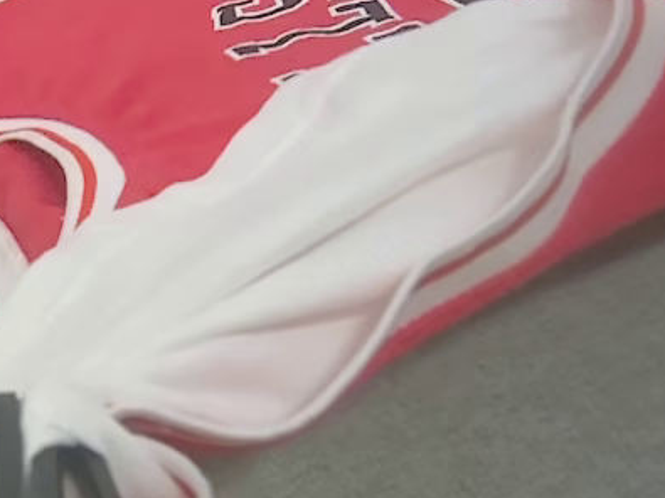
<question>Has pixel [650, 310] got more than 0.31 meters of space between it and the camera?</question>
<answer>no</answer>
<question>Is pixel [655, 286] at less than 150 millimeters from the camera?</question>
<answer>no</answer>
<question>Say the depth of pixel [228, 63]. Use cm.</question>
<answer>approx. 28.8 centimeters</answer>
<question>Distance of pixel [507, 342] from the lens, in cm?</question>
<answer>approx. 22.3 centimeters</answer>
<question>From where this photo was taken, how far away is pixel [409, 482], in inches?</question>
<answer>approx. 7.8 inches</answer>
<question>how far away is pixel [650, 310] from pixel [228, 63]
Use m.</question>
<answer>approx. 0.144 meters</answer>
